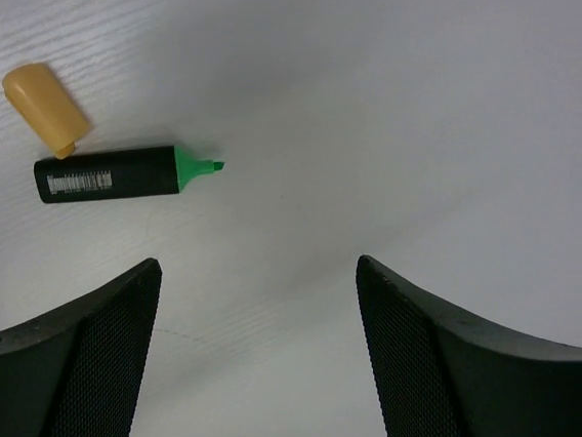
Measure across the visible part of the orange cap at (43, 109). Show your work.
Actual size ≈ 2.5 cm
Opposite edges: (28, 122), (66, 91)
Apparent size = sqrt((66 - 28)^2 + (122 - 91)^2) = 49 px
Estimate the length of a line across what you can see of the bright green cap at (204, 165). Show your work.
Actual size ≈ 2.8 cm
Opposite edges: (176, 168), (224, 163)
Apparent size = sqrt((224 - 176)^2 + (168 - 163)^2) = 48 px
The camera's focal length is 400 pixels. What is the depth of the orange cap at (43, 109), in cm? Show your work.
Distance from the camera = focal length * actual size / apparent size = 400 * 2.5 / 49 = 20.4 cm
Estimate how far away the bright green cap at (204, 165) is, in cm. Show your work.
Distance from the camera = focal length * actual size / apparent size = 400 * 2.8 / 48 = 23.3 cm
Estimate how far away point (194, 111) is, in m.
0.227
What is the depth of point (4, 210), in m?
0.221
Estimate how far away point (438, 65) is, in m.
0.253
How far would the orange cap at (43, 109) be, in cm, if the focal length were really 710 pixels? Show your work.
Distance from the camera = focal length * actual size / apparent size = 710 * 2.5 / 49 = 36.2 cm
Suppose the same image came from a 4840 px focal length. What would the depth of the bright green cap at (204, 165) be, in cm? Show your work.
Distance from the camera = focal length * actual size / apparent size = 4840 * 2.8 / 48 = 282.3 cm
